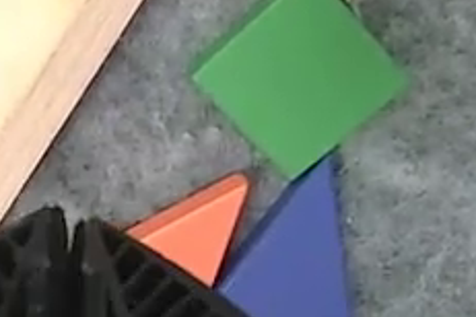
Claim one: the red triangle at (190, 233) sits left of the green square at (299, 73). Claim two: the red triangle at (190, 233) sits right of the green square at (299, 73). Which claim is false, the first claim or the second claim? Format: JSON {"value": "the second claim"}
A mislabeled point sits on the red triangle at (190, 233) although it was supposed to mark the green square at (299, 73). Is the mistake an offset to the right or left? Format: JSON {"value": "left"}
